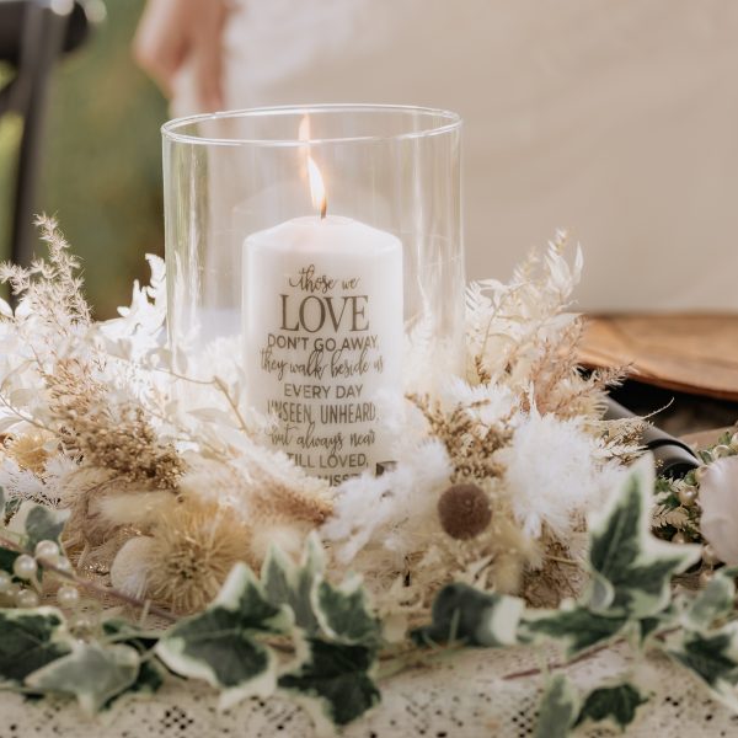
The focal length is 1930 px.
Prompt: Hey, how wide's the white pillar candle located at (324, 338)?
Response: Around 6.9 centimeters across.

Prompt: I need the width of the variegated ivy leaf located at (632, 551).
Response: Somewhere near 5.7 centimeters.

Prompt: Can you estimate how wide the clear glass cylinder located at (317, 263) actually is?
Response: Somewhere near 13.0 centimeters.

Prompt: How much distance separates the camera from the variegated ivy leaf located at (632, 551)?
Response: It's 71.7 centimeters away.

